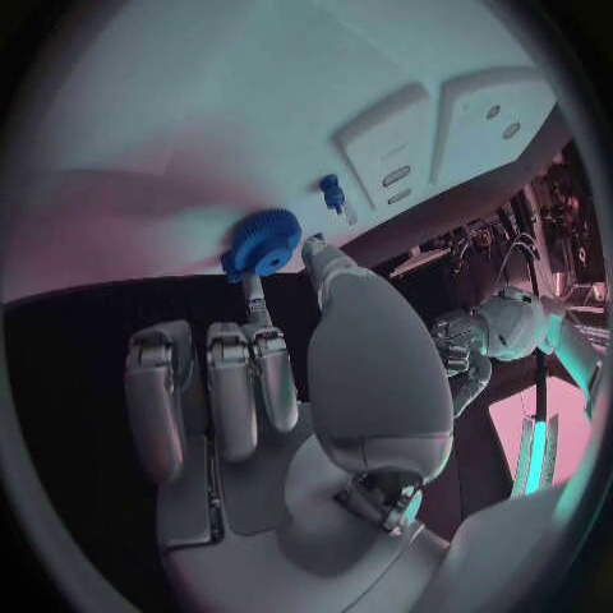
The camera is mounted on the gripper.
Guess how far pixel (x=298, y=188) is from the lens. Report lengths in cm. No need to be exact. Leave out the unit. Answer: 10
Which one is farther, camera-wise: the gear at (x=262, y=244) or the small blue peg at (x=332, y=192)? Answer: gear
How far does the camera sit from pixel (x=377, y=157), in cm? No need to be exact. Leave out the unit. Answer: 8
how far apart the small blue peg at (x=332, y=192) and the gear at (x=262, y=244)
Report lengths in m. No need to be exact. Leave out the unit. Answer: 0.06
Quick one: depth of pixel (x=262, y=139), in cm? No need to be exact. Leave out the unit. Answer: 6
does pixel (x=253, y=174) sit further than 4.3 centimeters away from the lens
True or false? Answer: True.
